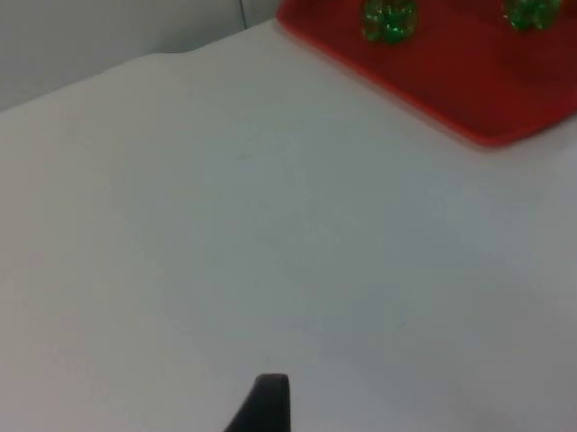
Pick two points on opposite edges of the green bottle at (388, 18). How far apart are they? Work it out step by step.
Real size ≈ 6.0 cm
Edge pixels: (362, 18), (416, 18)
Size in pixels = 416 - 362 = 54 px
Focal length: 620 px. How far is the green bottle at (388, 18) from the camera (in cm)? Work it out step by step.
Depth = focal length × real size / size in pixels = 620 × 6.0 / 54 = 68.9 cm
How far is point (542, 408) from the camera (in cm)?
40.7
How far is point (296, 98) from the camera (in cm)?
65.2
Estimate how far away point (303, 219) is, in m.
0.538
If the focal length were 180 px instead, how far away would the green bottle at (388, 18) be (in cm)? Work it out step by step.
Depth = focal length × real size / size in pixels = 180 × 6.0 / 54 = 20.0 cm
